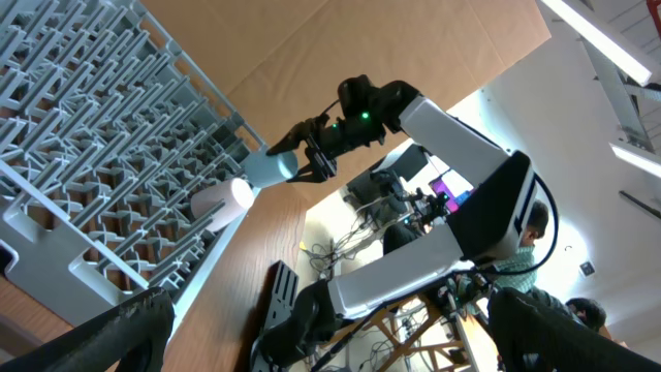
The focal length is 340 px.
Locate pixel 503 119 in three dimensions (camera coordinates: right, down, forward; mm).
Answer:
(1838, -724, 3603)

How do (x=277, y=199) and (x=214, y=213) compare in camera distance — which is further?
(x=277, y=199)

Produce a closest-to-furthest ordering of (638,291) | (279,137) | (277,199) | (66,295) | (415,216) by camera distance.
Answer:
(66,295)
(277,199)
(279,137)
(415,216)
(638,291)

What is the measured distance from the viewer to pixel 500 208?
1.248ft

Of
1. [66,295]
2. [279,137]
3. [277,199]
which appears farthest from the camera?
[279,137]

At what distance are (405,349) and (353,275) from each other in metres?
2.002

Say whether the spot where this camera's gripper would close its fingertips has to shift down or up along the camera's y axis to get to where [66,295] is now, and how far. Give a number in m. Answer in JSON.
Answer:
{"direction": "down", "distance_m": 0.075}

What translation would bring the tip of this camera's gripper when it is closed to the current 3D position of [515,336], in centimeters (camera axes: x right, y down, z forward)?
(4.7, 0.4, -1.2)

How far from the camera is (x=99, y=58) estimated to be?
58.0 cm

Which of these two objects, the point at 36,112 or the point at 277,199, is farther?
the point at 277,199

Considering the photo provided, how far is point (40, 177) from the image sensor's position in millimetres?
349

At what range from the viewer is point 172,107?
68.8cm

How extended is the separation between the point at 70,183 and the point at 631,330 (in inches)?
227.89

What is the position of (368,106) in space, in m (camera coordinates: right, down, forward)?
(0.058, -0.132, 0.558)

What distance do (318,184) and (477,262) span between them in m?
0.681

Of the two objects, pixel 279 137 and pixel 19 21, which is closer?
pixel 19 21

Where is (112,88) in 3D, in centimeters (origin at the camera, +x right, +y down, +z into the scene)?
(-37.4, -16.6, 56.2)

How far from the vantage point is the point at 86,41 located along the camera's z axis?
0.572 meters

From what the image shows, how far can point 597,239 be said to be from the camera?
388.0 centimetres

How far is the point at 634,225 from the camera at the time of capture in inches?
148.72

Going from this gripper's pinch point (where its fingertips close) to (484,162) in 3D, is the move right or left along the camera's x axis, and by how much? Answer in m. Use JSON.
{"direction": "right", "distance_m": 0.194}

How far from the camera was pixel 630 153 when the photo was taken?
3264mm

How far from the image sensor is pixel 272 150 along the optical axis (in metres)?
0.603

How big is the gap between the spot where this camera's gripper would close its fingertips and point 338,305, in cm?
39.9

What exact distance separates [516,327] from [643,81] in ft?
11.352

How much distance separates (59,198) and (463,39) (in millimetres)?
859
